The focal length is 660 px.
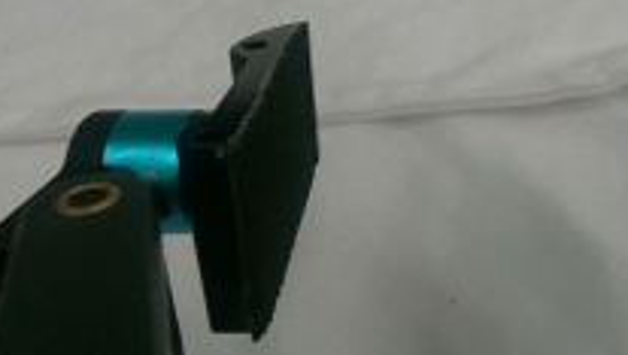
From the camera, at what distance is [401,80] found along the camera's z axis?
157 mm

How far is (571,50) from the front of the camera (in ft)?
0.492

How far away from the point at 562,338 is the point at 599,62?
67 mm

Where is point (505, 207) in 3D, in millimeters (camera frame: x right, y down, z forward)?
(40, 6, 134)

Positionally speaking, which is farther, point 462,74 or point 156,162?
point 462,74

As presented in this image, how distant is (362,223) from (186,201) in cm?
6.5

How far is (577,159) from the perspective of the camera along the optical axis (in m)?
0.135

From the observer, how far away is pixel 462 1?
16.6 centimetres

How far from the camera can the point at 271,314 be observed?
0.089 m

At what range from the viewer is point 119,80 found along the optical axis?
6.96 inches

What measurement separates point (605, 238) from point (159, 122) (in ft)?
0.288

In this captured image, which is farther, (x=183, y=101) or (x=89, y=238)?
(x=183, y=101)

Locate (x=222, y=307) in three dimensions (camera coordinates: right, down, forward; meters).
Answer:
(-0.010, 0.015, 0.083)

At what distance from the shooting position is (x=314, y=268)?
137 millimetres

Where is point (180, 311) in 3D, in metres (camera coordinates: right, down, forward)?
(-0.025, 0.025, 0.137)

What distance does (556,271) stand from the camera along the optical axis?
12.5 cm

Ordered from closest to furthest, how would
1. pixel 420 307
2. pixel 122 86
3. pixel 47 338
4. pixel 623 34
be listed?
pixel 47 338 → pixel 420 307 → pixel 623 34 → pixel 122 86

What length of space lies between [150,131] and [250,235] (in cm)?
1.9

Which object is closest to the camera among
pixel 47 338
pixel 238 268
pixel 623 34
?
pixel 47 338

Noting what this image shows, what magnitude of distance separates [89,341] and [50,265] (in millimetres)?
12

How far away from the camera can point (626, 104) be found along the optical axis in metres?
0.139

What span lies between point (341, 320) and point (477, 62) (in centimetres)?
6.8

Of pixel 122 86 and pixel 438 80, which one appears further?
pixel 122 86
